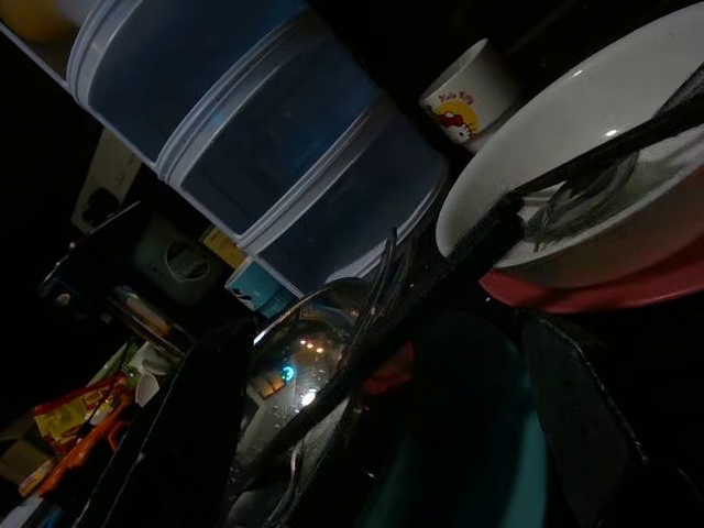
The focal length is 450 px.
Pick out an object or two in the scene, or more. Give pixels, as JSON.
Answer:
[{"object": "chopsticks", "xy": [484, 226]}]

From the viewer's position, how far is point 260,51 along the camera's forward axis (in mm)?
380

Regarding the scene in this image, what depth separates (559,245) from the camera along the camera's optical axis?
16.4 centimetres

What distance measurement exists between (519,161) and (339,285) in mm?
140

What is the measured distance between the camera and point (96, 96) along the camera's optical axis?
0.392 meters

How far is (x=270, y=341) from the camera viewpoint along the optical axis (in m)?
0.236

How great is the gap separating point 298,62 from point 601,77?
0.254 metres

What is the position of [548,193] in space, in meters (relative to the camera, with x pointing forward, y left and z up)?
(0.239, -0.105, 0.032)

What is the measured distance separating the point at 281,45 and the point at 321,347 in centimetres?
29.1

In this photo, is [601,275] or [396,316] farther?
[601,275]

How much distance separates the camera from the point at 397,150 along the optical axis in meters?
0.453

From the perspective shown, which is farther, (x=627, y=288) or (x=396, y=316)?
(x=627, y=288)

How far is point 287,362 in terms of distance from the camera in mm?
219

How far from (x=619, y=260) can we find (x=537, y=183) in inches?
2.68

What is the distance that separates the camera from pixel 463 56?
452 mm

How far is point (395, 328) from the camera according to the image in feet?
0.397

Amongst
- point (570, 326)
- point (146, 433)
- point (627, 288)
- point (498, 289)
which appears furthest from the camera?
point (498, 289)

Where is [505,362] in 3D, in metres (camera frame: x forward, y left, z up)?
(0.170, -0.058, -0.042)
